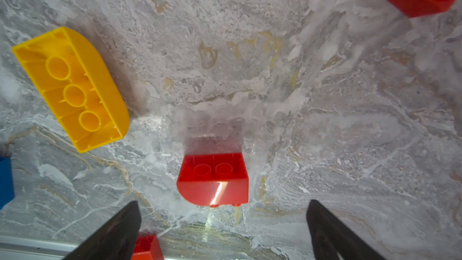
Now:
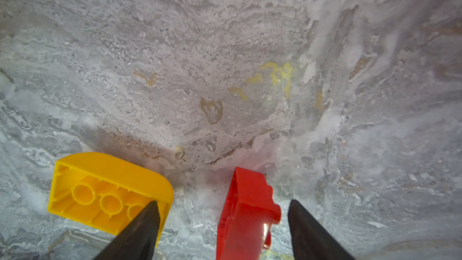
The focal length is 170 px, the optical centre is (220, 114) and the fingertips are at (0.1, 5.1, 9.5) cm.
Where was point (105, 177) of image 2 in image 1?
[90, 74]
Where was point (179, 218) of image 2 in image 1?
[151, 143]
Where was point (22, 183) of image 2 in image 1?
out of view
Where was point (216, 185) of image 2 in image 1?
[192, 124]
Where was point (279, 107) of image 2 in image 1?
[262, 73]
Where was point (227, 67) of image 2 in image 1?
[231, 21]
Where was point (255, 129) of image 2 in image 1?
[238, 85]
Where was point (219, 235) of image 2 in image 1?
[184, 168]
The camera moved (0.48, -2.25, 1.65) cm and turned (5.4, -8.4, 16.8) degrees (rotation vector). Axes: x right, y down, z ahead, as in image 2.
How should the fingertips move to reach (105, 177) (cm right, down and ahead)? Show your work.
Same point in image 1: (90, 74)
Lens distortion: small, but non-square pixels can throw off triangulation
Estimated depth ≈ 9.2 cm
Right of the camera ≈ -6.2 cm
Down from the camera ≈ 3.2 cm
From the fingertips = (right, down, depth) - fingertips = (-6.2, 3.2, 9.2) - (0.1, 5.1, 9.5) = (-6.3, -1.9, -0.3) cm
If I closed now, would that point be between the fingertips? no
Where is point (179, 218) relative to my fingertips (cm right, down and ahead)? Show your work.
Same point in image 1: (151, 143)
Lens distortion: small, but non-square pixels can throw off triangulation
Estimated depth ≈ 12.3 cm
Right of the camera ≈ -3.0 cm
Down from the camera ≈ 7.0 cm
From the fingertips = (right, down, depth) - fingertips = (-3.0, 7.0, 12.3) - (0.1, 5.1, 9.5) = (-3.1, 1.9, 2.8) cm
If I closed now, would that point be between the fingertips? no
